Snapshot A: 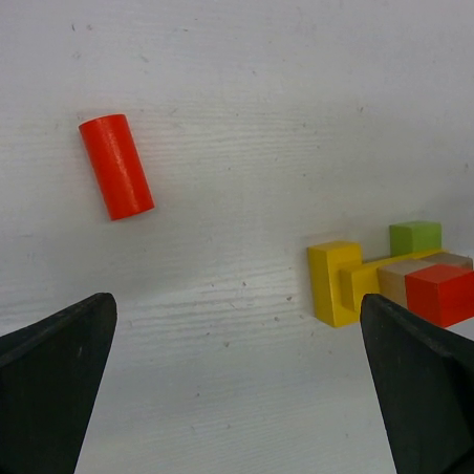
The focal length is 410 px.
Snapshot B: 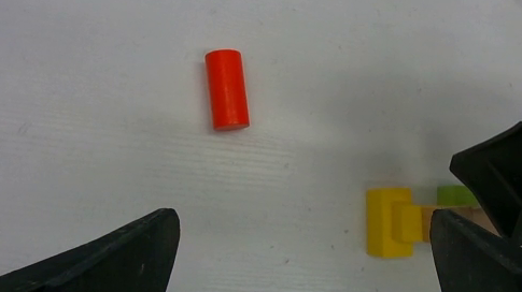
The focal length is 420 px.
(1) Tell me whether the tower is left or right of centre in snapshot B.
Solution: right
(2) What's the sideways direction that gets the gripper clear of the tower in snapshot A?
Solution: left
